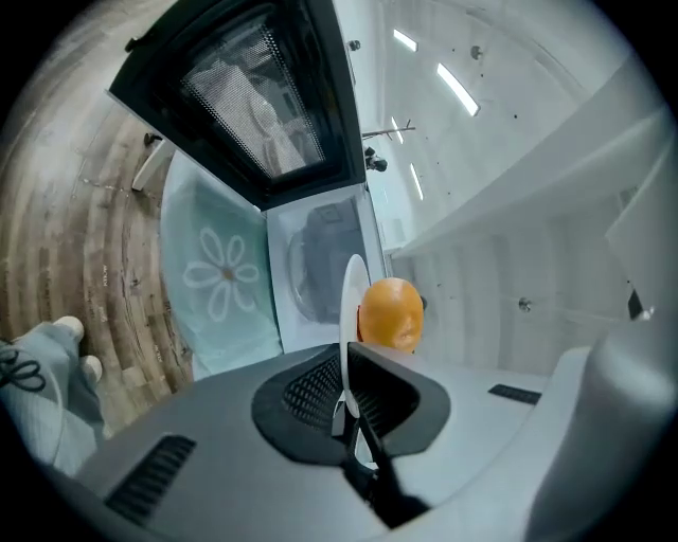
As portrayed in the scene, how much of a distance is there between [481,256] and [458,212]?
193.3cm

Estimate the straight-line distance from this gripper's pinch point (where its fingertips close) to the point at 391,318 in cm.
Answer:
4.7

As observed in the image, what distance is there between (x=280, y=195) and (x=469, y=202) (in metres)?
1.890

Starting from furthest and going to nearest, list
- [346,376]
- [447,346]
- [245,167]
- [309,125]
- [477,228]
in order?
[447,346], [477,228], [245,167], [309,125], [346,376]

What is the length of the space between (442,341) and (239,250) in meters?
6.033

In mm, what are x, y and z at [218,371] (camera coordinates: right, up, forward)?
(-175, -149, 174)

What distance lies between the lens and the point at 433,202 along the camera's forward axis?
4.087m

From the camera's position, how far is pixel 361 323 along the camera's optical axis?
0.469ft

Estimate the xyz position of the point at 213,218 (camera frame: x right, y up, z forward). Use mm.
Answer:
(-206, 80, 214)

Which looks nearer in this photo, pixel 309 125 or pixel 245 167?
pixel 309 125

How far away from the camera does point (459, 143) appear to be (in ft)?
7.883

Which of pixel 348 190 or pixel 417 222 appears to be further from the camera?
pixel 417 222

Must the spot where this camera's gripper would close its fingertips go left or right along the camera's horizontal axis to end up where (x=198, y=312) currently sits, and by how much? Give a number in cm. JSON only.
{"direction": "left", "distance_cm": 19.9}

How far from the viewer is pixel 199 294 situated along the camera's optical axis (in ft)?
0.579

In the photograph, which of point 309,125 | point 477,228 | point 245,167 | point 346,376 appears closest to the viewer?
point 346,376

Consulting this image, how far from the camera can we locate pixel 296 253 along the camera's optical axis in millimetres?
390

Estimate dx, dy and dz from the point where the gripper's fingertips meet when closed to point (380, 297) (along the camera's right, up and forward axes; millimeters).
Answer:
(28, 26, 31)

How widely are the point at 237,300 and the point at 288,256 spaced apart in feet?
0.485

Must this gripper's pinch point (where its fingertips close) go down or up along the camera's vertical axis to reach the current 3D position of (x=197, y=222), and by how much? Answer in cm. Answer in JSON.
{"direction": "up", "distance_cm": 11.9}

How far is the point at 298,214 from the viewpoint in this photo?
349 millimetres

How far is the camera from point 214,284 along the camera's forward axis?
0.669 feet

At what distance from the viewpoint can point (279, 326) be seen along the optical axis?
0.320m

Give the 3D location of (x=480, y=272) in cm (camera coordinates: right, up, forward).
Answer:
(297.9, -10.0, 279.6)

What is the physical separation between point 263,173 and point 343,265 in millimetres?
391

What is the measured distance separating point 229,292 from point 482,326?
440.3 centimetres

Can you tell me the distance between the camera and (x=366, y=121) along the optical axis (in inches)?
162.08

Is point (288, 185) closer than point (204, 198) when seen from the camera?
No
